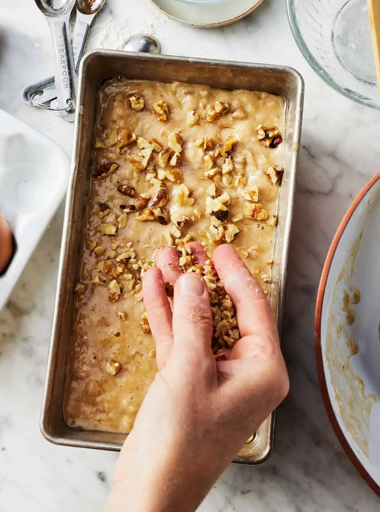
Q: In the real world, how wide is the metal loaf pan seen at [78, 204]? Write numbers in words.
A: One hundred thirty-seven millimetres
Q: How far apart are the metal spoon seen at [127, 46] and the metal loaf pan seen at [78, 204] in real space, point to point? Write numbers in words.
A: One hundred twenty-one millimetres
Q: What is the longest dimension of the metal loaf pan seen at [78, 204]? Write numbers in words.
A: Two hundred forty-six millimetres
